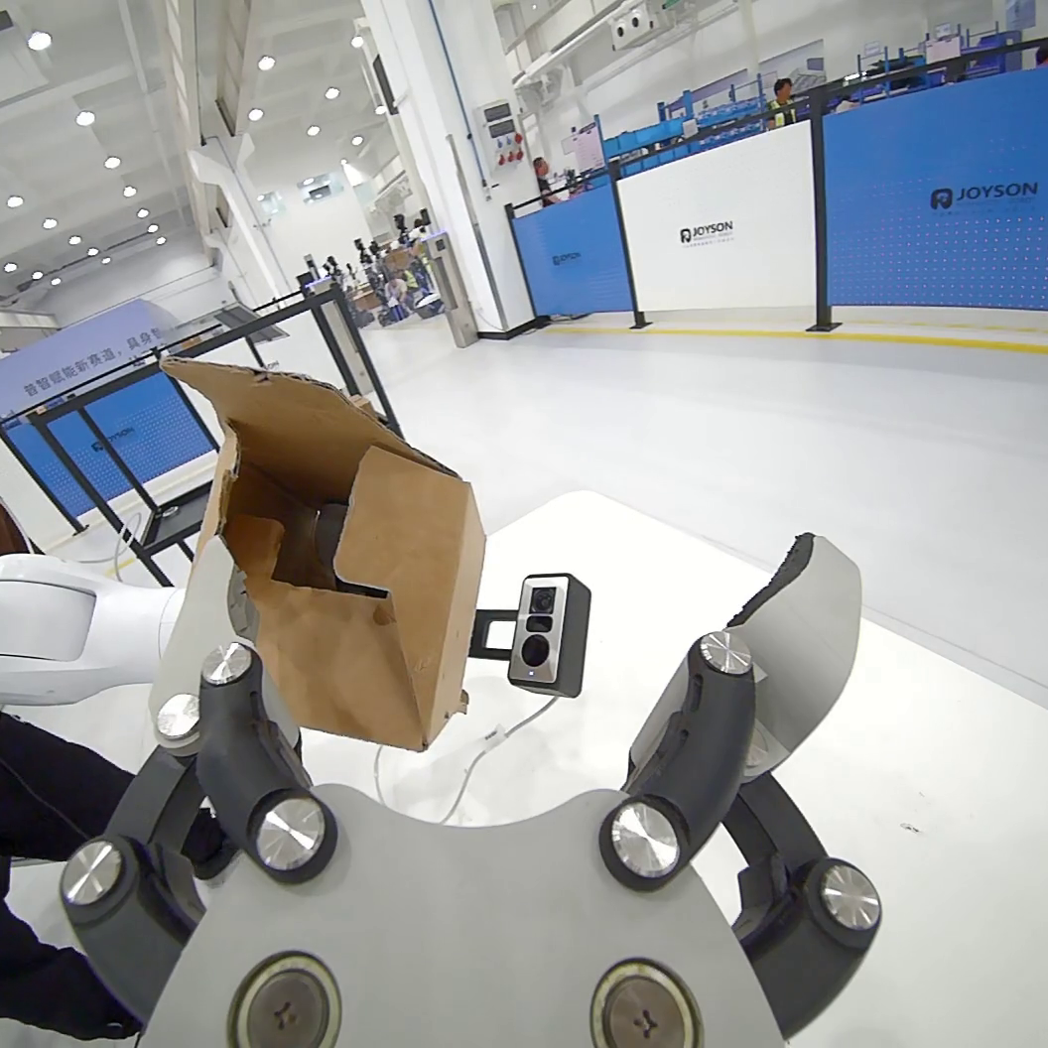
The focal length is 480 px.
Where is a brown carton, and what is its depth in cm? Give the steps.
Position in the image: (372, 664)
Edges: (310, 379), (381, 742)
Size in the image = √((381 - 310)² + (742 - 379)²) = 370 px
Real size ≈ 10.1 cm
Depth = focal length · real size / size in the image = 480 · 10.1 / 370 = 13.1 cm
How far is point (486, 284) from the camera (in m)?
4.203
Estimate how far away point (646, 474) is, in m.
2.062
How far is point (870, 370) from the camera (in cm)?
215.0
